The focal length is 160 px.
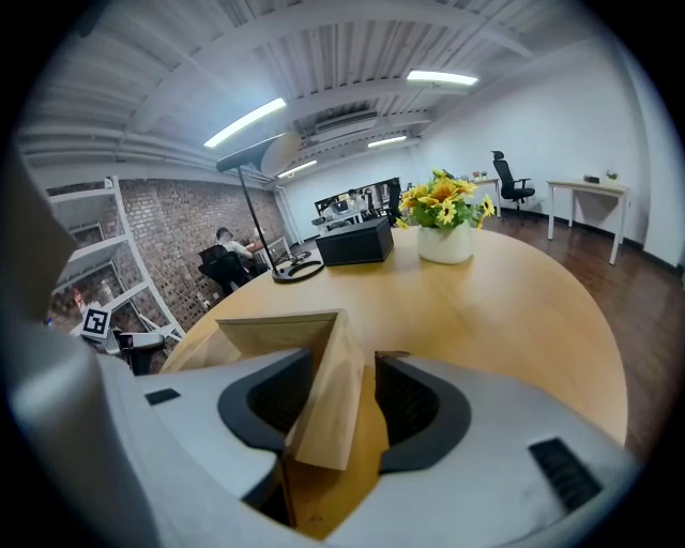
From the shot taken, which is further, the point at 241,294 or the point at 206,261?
the point at 206,261

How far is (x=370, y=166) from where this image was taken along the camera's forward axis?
15.670 ft

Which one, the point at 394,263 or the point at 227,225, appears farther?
the point at 227,225

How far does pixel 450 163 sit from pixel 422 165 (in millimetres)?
1342

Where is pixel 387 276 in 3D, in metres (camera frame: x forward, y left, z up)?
(0.345, -0.096, -0.013)

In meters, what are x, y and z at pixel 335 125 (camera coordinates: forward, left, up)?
(2.824, 0.190, 3.200)

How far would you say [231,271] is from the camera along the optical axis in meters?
1.698

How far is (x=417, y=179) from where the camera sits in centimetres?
479.5

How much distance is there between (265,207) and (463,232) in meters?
5.440

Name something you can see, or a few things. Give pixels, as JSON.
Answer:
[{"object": "box wall", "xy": [326, 408]}]

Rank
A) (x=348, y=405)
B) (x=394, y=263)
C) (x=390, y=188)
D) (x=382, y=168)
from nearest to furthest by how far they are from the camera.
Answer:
(x=348, y=405) < (x=394, y=263) < (x=390, y=188) < (x=382, y=168)

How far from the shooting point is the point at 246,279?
1.931m

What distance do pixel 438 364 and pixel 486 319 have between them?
16.0cm

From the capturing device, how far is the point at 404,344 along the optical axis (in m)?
0.181

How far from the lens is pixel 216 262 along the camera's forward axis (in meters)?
1.527

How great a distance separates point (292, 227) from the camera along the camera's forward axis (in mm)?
5598

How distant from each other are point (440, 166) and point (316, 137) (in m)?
3.471

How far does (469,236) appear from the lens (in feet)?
0.928
